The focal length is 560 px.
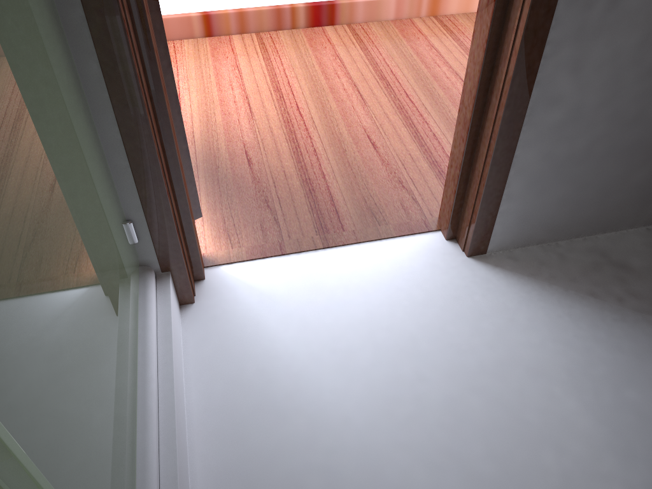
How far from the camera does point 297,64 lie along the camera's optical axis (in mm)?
2379

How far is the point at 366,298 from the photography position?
147 cm

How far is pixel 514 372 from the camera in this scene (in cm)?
131

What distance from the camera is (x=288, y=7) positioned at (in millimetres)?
2553

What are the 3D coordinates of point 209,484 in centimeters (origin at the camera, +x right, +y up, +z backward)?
(-23, -48, -112)

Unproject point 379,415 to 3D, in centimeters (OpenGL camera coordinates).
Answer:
(12, -37, -123)

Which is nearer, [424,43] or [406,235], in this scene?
[406,235]

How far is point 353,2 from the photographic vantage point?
260 cm

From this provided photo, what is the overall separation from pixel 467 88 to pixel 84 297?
0.97m

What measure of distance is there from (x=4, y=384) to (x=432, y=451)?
89 centimetres

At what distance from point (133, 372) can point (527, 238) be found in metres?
1.09

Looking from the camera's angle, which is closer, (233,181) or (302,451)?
(302,451)

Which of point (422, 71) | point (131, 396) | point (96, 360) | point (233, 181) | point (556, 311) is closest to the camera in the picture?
point (96, 360)

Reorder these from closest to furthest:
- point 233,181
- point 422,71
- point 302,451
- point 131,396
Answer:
point 131,396, point 302,451, point 233,181, point 422,71

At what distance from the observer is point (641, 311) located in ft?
4.72

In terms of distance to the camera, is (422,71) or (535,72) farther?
(422,71)

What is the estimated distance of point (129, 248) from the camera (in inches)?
47.5

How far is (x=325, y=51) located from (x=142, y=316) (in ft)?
5.40

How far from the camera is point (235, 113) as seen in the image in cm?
210

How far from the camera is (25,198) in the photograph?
628mm

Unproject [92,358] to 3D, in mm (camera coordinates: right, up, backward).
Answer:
(-328, -160, -791)

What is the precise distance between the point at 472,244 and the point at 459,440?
555 mm

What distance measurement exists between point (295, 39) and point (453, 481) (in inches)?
80.4
